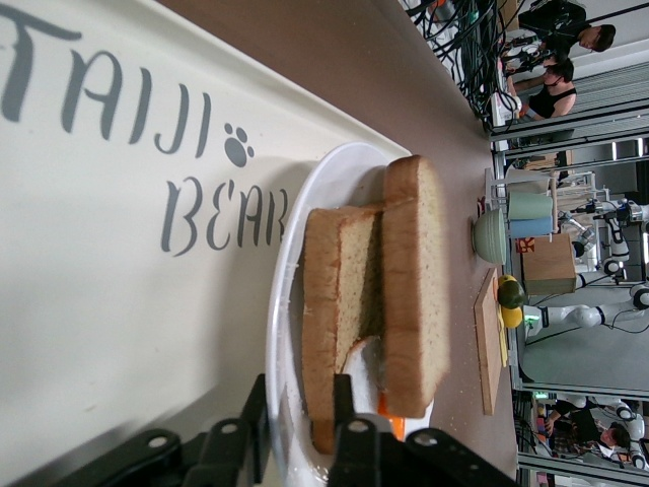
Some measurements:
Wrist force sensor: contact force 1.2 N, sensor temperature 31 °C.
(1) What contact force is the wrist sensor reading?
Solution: 1.2 N
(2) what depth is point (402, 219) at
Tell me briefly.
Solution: Roughly 211 millimetres.
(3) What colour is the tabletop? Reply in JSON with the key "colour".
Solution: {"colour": "brown"}
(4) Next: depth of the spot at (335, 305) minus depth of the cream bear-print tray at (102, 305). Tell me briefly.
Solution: 61 millimetres behind.
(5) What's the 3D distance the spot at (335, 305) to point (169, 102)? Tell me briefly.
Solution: Roughly 109 millimetres.
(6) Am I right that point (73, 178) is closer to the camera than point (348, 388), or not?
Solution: Yep.
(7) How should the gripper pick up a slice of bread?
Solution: Grip it lightly by its crust edges so that the soft bread isn't squashed or torn.
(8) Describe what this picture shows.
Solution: A sideways view from a robot's gripper shows slices of bread on a white plate beside a cream tray with a printed design, with people and robot arms in the background.
